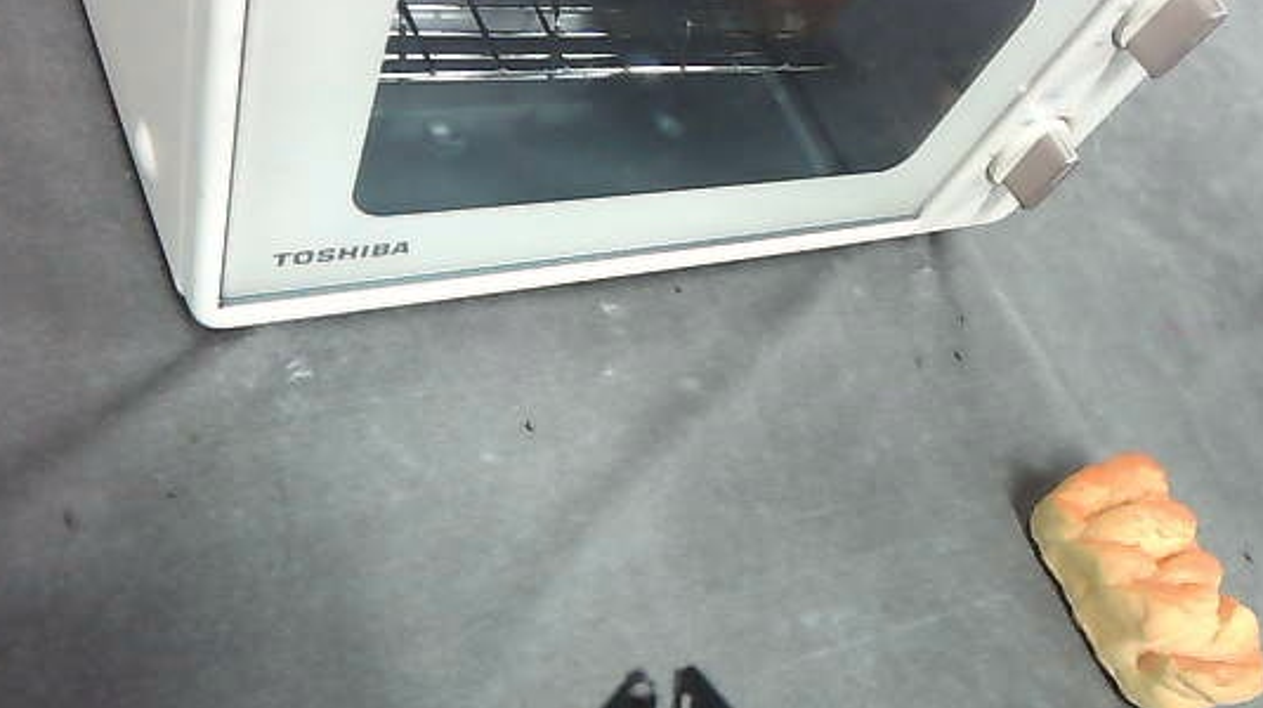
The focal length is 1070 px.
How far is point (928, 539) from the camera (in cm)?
43.7
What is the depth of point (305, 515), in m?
0.34
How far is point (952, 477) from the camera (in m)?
0.46
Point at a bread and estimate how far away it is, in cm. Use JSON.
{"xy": [1176, 643], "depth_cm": 41.2}
